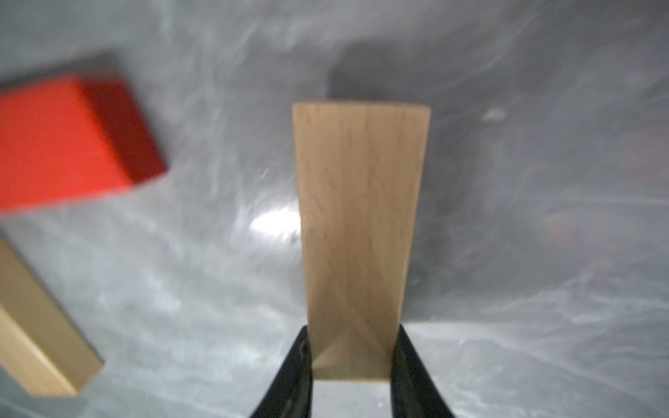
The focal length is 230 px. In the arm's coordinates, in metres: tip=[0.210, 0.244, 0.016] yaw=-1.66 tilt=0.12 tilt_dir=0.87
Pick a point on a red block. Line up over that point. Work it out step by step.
Red block: pixel (77, 148)
Spot straight below the gripper: (342, 338)
Error right in the picture ≈ -0.077 m
Error up in the picture ≈ 0.071 m
Picture right, in the arm's axes = (cos(yaw), sin(yaw)) = (cos(-1.66), sin(-1.66)) = (-0.089, -0.996)
Picture up, in the arm's axes = (-sin(yaw), cos(yaw)) = (0.996, -0.089)
Move = error right × picture right + error up × picture up = -0.077 × (-0.089, -0.996) + 0.071 × (0.996, -0.089) = (0.078, 0.070) m
Goal = tip + move = (0.210, 0.244) + (0.078, 0.070) = (0.288, 0.314) m
Distance to move = √(0.078² + 0.070²) = 0.105 m
Lined up to begin with (within 0.02 m)? 0.105 ≥ 0.02, so no
